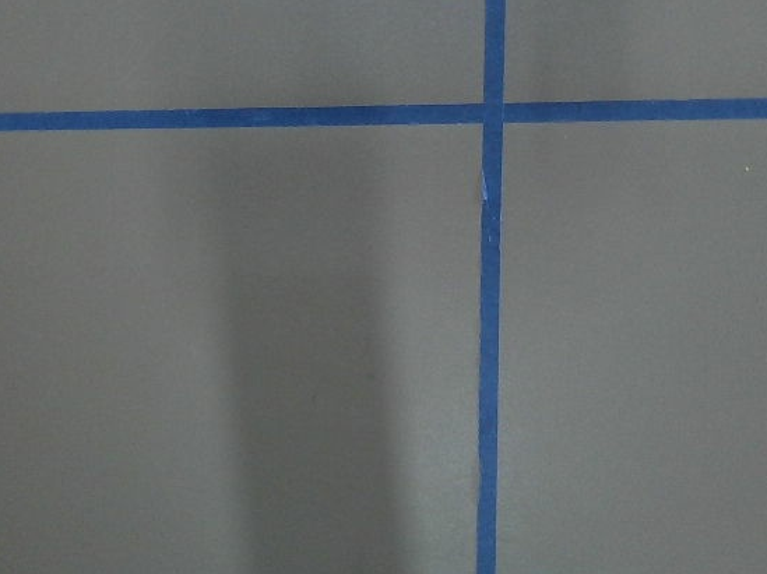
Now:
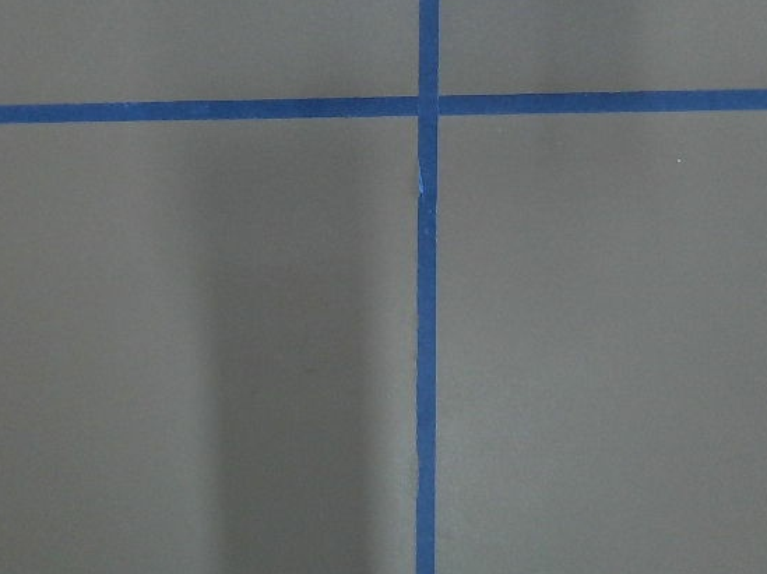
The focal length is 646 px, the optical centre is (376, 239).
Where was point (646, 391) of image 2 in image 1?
[709, 398]
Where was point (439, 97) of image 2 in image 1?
[505, 104]
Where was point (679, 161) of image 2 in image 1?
[747, 169]
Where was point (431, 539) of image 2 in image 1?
[492, 543]
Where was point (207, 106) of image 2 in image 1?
[269, 113]
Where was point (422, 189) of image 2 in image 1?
[486, 196]
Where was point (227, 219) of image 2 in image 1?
[288, 227]
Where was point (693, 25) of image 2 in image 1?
[763, 33]
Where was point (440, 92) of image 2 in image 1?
[506, 100]
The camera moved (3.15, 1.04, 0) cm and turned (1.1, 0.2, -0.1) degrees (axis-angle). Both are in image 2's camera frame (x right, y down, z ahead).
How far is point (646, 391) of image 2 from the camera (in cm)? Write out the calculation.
Match in image 1: (709, 398)
Lens distortion: small
Corrected for the turn = (709, 398) rotated by (-1.1, -0.2, 0.1) degrees = (707, 412)
Shift in x = 707 - 646 = 61 px
Pixels from centre = 707 - 376 = 331 px
Depth = (focal length × move right - pixels from centre × move ahead) / shift = (646 × 3.15 - 331 × 0) / 61 = (2034.9 - 0) / 61 = 2034.9 / 61 = 33.4 cm
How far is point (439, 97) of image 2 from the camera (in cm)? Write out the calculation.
Match in image 1: (505, 104)
Lens distortion: small
Corrected for the turn = (505, 104) rotated by (-1.1, -0.2, 0.1) degrees = (502, 117)
Shift in x = 502 - 439 = 63 px
Pixels from centre = 502 - 376 = 126 px
Depth = (focal length × move right - pixels from centre × move ahead) / shift = (646 × 3.15 - 126 × 0) / 63 = (2034.9 - 0) / 63 = 2034.9 / 63 = 32.3 cm
